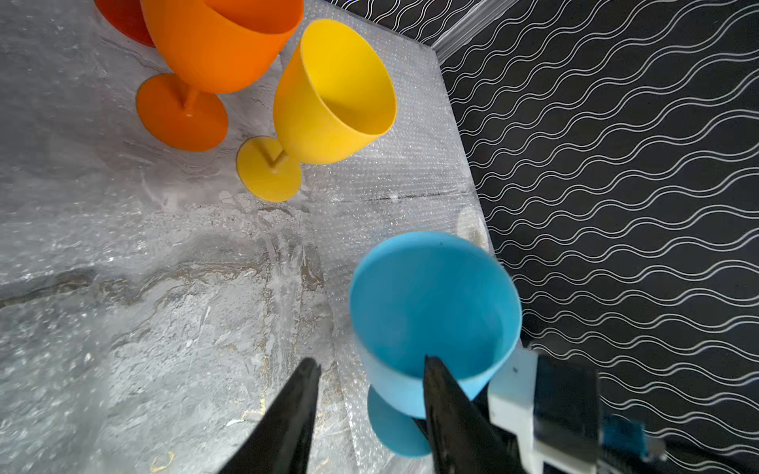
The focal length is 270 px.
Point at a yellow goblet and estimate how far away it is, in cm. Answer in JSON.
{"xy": [341, 70], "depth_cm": 21.8}
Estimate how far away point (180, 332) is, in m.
0.226
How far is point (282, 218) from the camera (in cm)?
30.5
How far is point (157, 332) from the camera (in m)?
0.216
